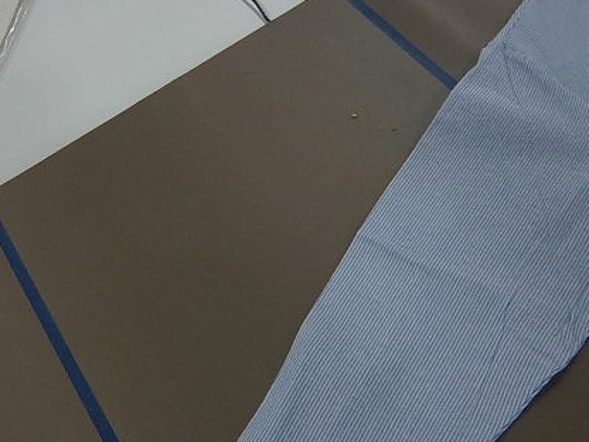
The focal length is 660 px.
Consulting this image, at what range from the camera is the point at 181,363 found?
0.50 meters

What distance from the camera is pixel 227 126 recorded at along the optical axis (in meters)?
0.60

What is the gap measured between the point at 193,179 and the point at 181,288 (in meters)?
0.10

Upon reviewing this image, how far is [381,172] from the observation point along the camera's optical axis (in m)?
0.56

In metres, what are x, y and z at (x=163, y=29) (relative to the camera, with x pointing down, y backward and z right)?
(-0.238, -0.820, -0.162)

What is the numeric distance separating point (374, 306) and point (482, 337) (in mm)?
81

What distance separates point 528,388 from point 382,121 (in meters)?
0.26

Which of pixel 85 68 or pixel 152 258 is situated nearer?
pixel 152 258

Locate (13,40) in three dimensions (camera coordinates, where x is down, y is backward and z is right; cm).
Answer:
(-23.0, -83.9, -35.8)

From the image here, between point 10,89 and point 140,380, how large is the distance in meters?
0.47

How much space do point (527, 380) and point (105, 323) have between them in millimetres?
320

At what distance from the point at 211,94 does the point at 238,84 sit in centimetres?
2.7

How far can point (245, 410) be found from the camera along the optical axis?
47.5 centimetres

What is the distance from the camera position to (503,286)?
1.625ft

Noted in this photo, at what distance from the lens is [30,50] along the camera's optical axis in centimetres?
82.8

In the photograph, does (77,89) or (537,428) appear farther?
(77,89)

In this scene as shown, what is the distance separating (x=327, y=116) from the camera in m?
0.59

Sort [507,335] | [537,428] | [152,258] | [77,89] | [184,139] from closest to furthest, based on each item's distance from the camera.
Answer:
[537,428]
[507,335]
[152,258]
[184,139]
[77,89]

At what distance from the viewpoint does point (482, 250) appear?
513 mm

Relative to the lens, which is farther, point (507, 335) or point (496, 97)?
point (496, 97)

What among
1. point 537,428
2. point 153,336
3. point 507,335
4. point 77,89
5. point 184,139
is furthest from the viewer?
point 77,89

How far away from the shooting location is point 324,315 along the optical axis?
50.1cm

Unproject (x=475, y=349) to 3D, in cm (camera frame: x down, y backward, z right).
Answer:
(9.3, -47.8, 13.1)
